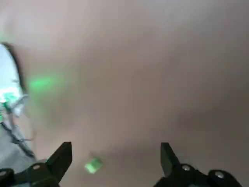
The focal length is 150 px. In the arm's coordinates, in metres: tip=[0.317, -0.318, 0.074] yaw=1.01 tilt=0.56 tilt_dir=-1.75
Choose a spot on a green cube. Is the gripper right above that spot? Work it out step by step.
Green cube: pixel (94, 165)
Going straight down, the gripper lands at: (147, 116)
Gap right in the image ≈ -0.120 m
Gap up in the image ≈ -0.151 m
Image right, in the arm's axes = (cos(yaw), sin(yaw)) = (cos(1.01), sin(1.01)) = (0.532, 0.847)
Image up, in the arm's axes = (-sin(yaw), cos(yaw)) = (-0.847, 0.532)
Move = gap right × image right + gap up × image up = -0.120 × (0.532, 0.847) + (-0.151) × (-0.847, 0.532) = (0.064, -0.182) m
Goal = tip + move = (0.317, -0.318) + (0.064, -0.182) = (0.381, -0.500) m
Distance to move = √(0.064² + (-0.182)²) = 0.193 m
Lined up (within 0.02 m)? 0.193 ≥ 0.02, so no
